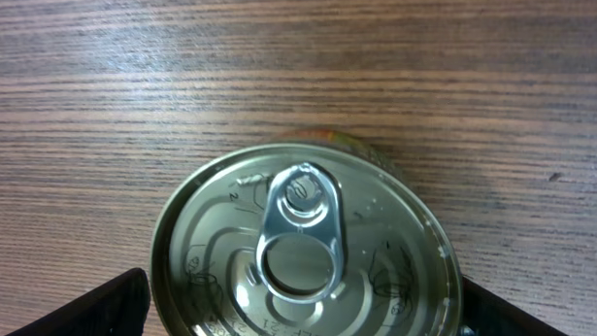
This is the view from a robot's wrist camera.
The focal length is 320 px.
Input: Next, the distance between pixel (491,197) and pixel (565,263).
1) 0.030 meters 2) 0.016 meters
Output: 1) 0.030 meters
Input: Compared to pixel (79,304), how much farther from the lens is pixel (442,82)?
Output: 0.021 meters
Input: depth of pixel (273,80)
1) 0.096 meters 2) 0.054 meters 3) 0.310 meters 4) 0.173 meters
Output: 1) 0.096 meters
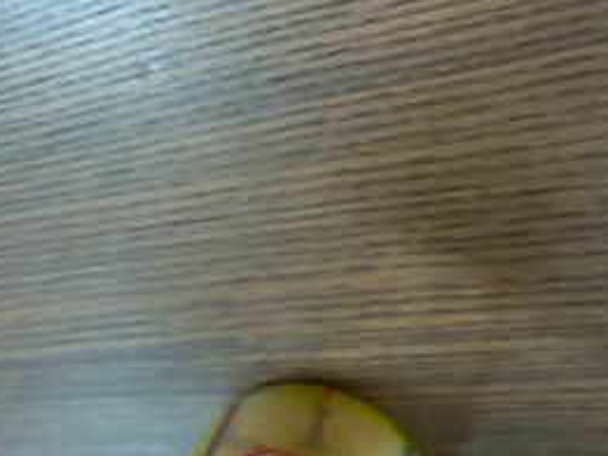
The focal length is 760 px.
Input: Next, the distance between pixel (599,40) and pixel (529,244).
1) 0.040 meters 2) 0.192 meters 3) 0.419 meters 4) 0.088 meters
Output: 1) 0.040 meters
Input: Compared to pixel (440,258), how much farther from the lens is pixel (52,314)?
1) 0.050 meters 2) 0.035 meters
Output: 2) 0.035 meters
Input: depth of pixel (452,246)
1) 0.082 meters 2) 0.153 meters
Output: 2) 0.153 meters
